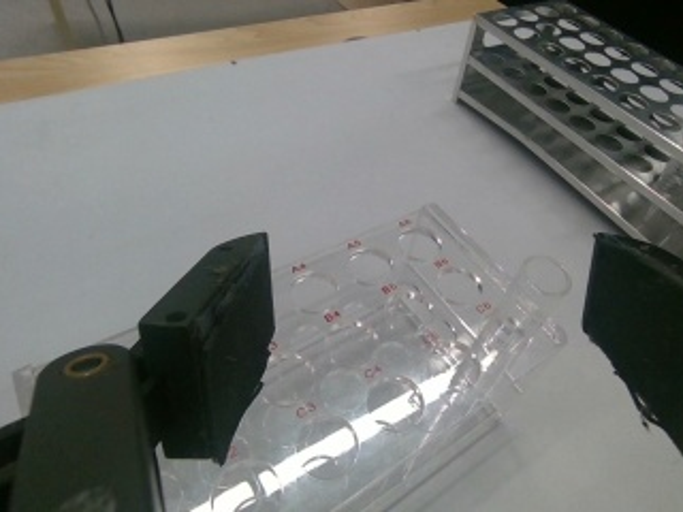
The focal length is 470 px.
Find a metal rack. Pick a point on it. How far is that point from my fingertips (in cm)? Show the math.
Where the fingertips would meet: at (423, 264), depth ≈ 11.2 cm
Metal rack: at (634, 99), depth ≈ 29.3 cm
Ahead = object depth − fingertip depth = 29.3 − 11.2 = 18.1 cm
Right of the fingertips ≈ 15.1 cm
Down from the fingertips ≈ -10.2 cm
Total distance = √(ahead² + right² + down²) = √(18.1² + 15.1² + (-10.2)²) = 25.7 cm
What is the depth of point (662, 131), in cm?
26.8
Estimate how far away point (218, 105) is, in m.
0.35
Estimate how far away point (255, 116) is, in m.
0.34
